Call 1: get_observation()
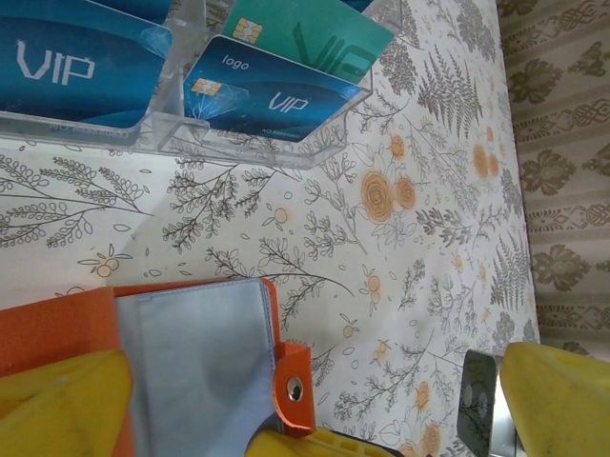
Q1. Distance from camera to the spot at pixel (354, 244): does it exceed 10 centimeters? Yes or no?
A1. yes

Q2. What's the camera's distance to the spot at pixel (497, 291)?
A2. 42.3 centimeters

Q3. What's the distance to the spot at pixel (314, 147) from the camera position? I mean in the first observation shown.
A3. 24.0 centimeters

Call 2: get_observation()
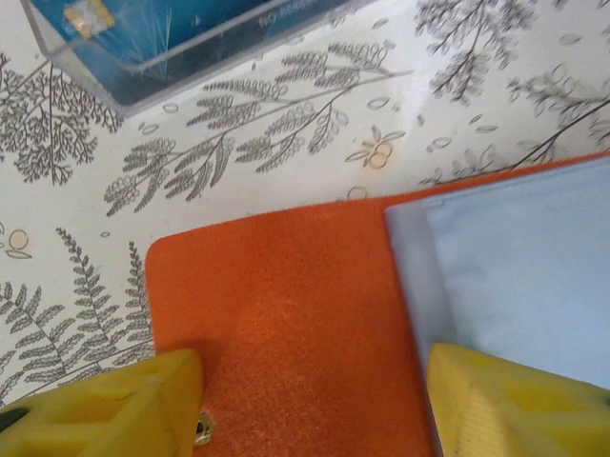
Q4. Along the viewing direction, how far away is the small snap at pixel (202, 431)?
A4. 9.7 centimeters

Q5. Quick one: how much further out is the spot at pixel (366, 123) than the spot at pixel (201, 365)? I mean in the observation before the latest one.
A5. 13.4 centimeters

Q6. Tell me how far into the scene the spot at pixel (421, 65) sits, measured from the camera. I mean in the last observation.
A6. 11.9 centimeters

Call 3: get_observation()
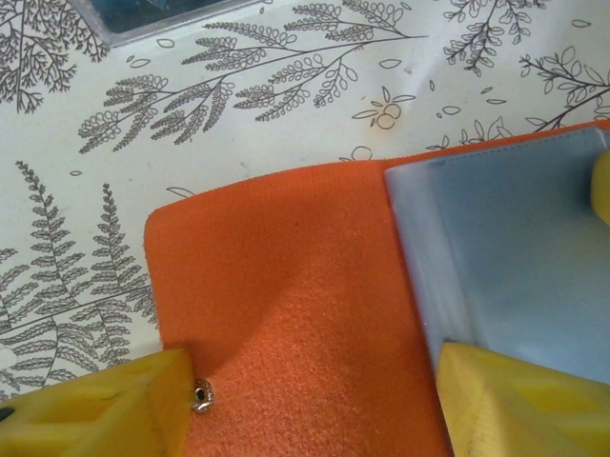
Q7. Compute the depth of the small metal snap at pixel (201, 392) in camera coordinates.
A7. 9.5 centimeters

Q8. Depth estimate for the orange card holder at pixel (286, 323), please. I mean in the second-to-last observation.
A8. 10.0 centimeters

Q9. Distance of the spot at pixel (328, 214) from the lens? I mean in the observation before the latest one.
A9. 10.5 centimeters

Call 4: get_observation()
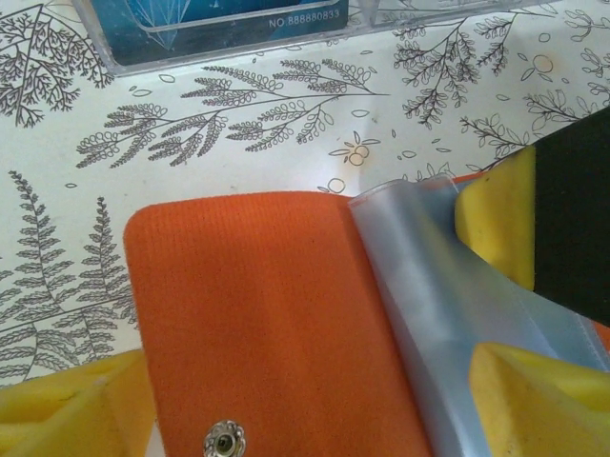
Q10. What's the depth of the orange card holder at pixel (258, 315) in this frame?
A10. 10.2 centimeters

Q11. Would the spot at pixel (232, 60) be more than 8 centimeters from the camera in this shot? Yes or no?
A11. yes

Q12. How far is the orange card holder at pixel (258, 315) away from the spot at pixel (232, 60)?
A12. 9.4 centimeters

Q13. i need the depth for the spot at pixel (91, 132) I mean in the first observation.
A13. 14.3 centimeters

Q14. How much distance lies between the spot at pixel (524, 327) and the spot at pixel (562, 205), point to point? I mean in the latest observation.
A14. 5.0 centimeters

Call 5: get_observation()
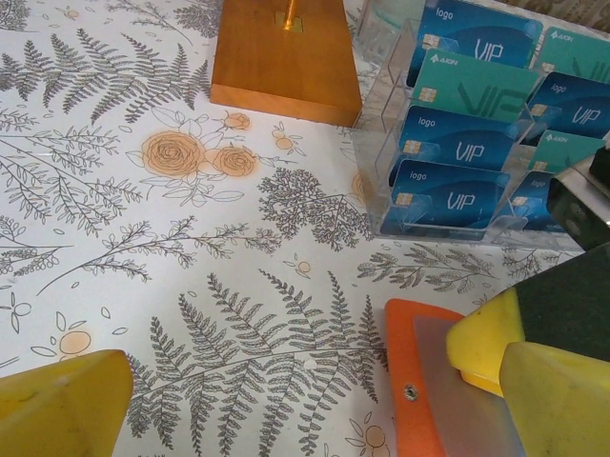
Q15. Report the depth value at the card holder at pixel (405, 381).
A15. 18.9 centimeters

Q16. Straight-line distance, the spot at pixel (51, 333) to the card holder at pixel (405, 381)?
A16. 17.5 centimeters

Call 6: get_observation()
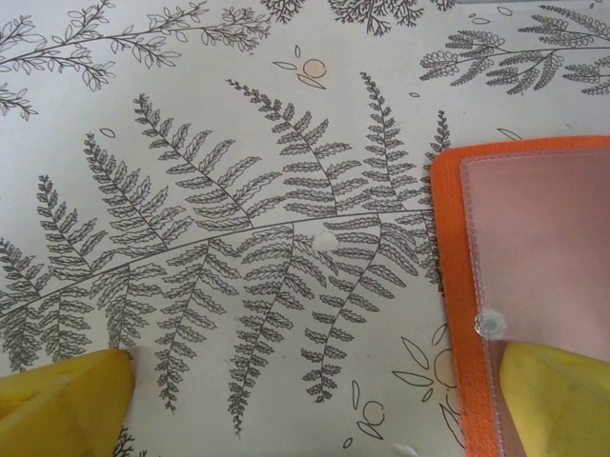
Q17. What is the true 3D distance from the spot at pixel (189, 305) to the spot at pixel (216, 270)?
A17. 1.2 centimeters

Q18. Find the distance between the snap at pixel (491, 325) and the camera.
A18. 10.0 centimeters

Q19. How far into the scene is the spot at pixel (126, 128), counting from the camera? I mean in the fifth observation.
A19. 24.9 centimeters

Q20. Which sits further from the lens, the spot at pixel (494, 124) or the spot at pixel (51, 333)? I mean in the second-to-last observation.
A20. the spot at pixel (494, 124)

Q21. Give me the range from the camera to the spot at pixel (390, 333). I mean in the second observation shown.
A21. 10.0 centimeters

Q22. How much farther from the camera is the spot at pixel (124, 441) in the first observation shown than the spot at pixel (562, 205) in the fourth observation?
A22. 4.7 centimeters

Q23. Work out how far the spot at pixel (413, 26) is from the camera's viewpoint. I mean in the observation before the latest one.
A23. 23.0 centimeters

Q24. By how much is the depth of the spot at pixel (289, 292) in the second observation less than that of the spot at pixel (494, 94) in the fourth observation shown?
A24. 4.7 centimeters

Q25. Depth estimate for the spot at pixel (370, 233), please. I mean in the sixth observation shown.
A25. 10.8 centimeters

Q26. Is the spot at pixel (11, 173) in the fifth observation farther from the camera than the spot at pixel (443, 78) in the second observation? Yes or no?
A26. yes

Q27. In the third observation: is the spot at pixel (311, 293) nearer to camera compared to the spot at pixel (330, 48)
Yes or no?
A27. yes

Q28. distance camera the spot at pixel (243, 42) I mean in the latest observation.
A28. 12.3 centimeters

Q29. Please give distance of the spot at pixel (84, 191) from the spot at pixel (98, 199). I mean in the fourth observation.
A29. 0.5 centimeters

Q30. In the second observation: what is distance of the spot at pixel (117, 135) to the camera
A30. 13.0 centimeters

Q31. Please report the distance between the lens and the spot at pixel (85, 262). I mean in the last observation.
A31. 10.4 centimeters

